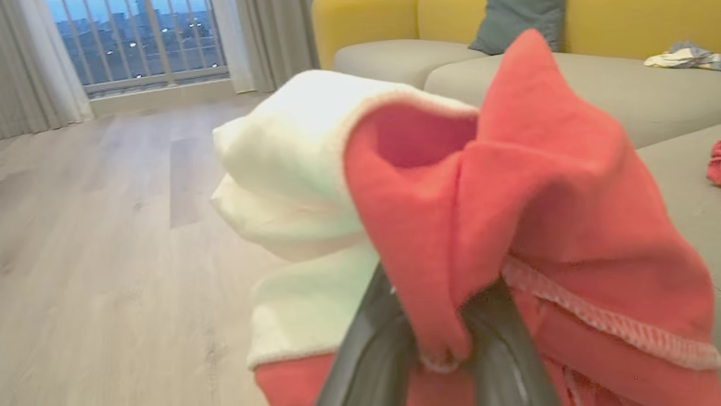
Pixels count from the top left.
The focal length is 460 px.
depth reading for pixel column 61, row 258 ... 4.8 ft
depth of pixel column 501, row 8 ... 6.0 ft
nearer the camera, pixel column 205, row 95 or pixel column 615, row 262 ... Pixel column 615, row 262
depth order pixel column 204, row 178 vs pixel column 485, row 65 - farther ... Pixel column 204, row 178
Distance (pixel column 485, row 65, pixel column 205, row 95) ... 8.2 ft
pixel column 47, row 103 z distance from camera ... 10.1 ft
